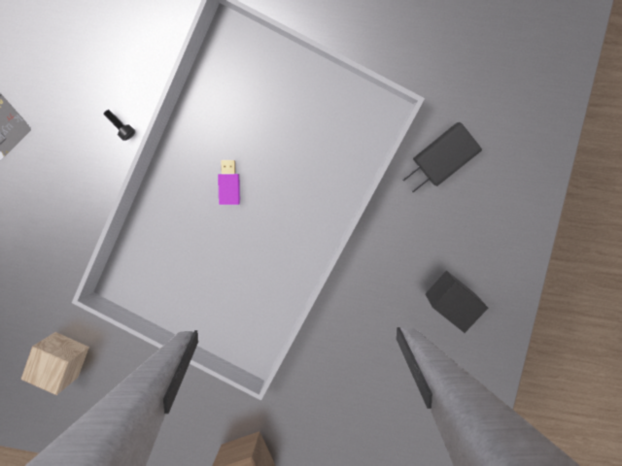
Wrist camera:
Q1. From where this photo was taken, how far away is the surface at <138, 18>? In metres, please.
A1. 0.406

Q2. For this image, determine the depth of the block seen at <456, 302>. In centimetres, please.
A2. 38.7

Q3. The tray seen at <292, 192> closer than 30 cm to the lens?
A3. Nope.

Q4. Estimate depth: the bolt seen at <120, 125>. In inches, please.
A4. 16.2

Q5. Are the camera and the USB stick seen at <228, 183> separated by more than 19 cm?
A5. Yep.

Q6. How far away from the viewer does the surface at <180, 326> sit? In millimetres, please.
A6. 448

